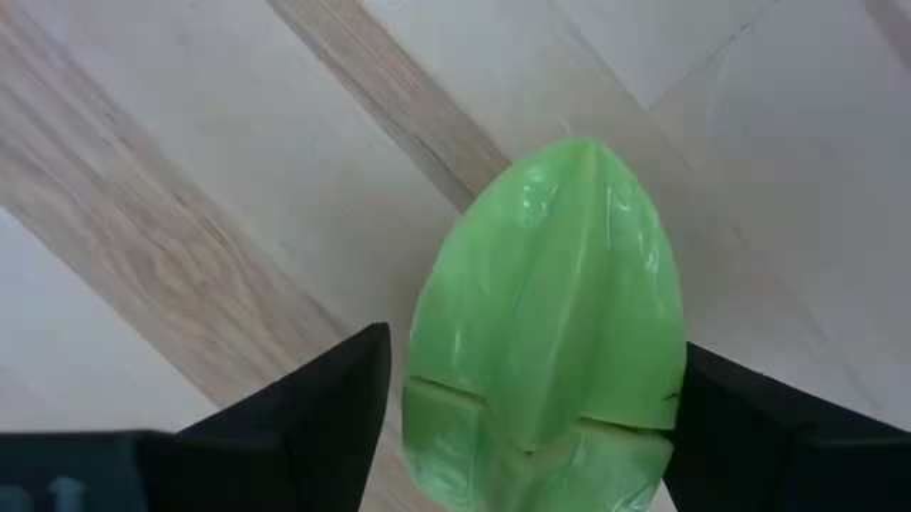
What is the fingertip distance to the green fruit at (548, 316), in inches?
About 1.4 in from the green fruit at (548, 316).
